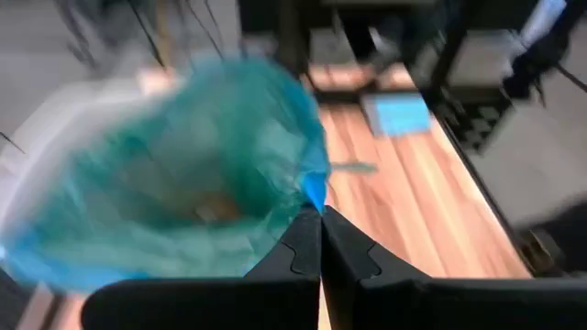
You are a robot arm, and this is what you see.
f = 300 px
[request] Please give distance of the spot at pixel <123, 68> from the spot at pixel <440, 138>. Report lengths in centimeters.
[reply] 231.2 centimetres
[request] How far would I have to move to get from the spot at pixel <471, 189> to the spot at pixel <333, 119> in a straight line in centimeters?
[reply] 33.9 centimetres
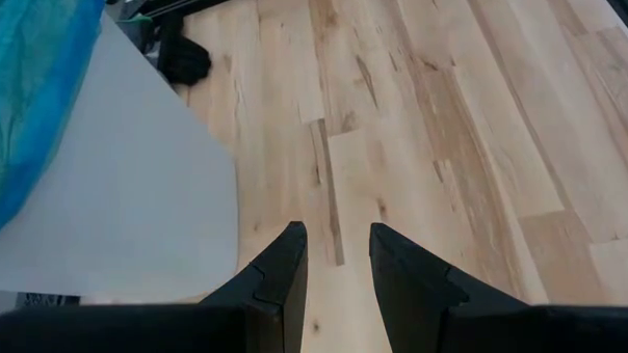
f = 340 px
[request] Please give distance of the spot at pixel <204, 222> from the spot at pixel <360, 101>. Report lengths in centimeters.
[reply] 25.0 centimetres
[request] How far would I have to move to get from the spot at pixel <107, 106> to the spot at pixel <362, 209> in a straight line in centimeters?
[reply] 26.3 centimetres
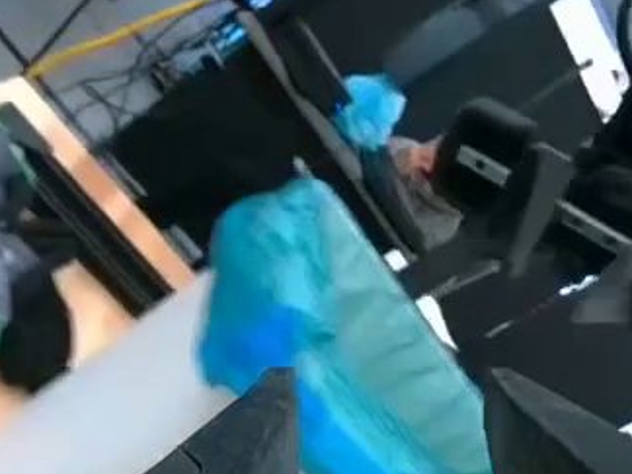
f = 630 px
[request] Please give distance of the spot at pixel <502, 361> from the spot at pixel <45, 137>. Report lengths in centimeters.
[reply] 250.2 centimetres
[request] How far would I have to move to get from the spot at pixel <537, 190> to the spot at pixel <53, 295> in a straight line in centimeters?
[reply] 38.6 centimetres
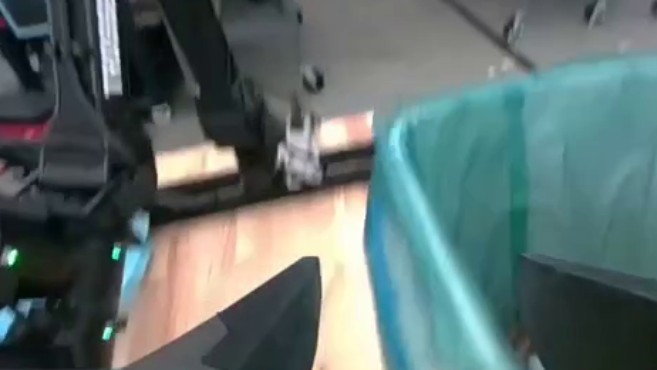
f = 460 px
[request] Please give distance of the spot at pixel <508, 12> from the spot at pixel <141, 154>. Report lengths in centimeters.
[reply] 314.8 centimetres
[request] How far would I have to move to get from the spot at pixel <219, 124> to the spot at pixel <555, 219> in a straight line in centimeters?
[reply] 41.9 centimetres
